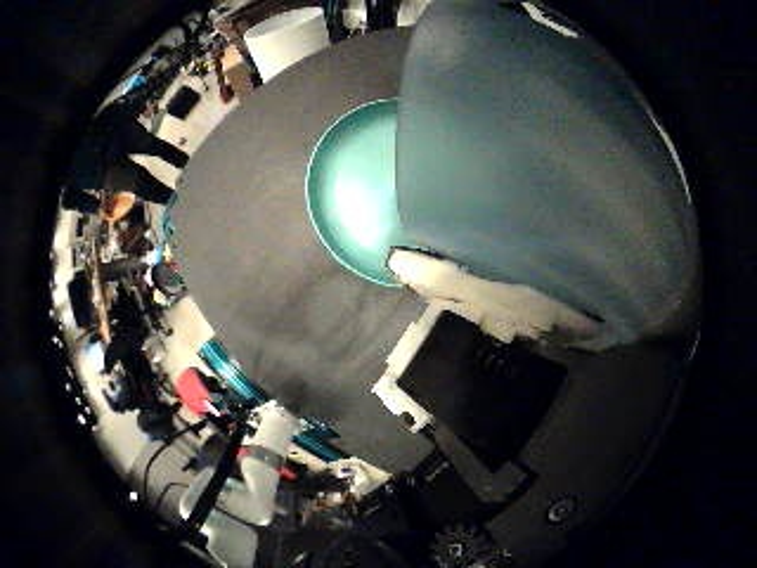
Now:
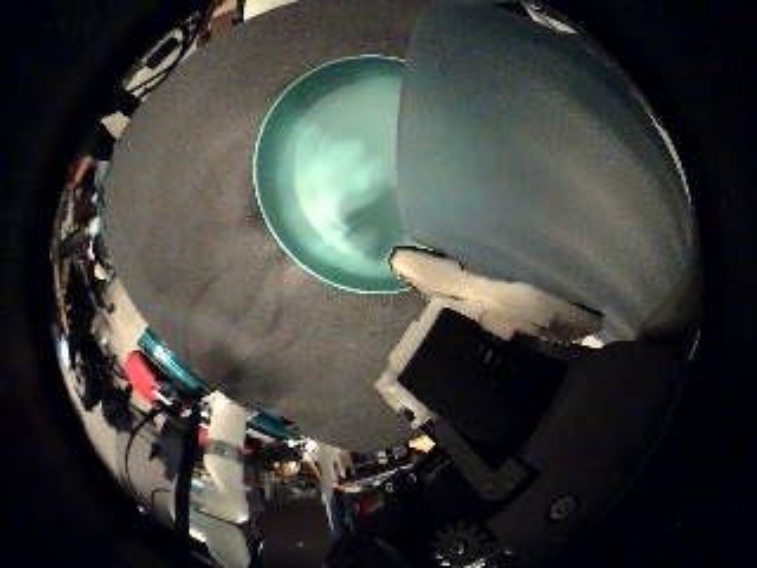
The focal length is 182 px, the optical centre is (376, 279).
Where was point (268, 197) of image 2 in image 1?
[319, 218]
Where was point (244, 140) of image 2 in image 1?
[296, 182]
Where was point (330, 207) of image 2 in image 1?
[365, 223]
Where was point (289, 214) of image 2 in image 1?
[335, 230]
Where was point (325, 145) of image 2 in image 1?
[356, 178]
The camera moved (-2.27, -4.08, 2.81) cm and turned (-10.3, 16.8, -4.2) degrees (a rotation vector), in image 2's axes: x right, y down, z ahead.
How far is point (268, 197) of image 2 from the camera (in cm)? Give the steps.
In image 1: (319, 218)
Lens distortion: too large to triangulate
Depth by eye ≈ 11.9 cm
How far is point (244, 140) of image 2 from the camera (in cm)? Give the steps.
In image 1: (296, 182)
Lens distortion: too large to triangulate
Depth by eye ≈ 12.8 cm
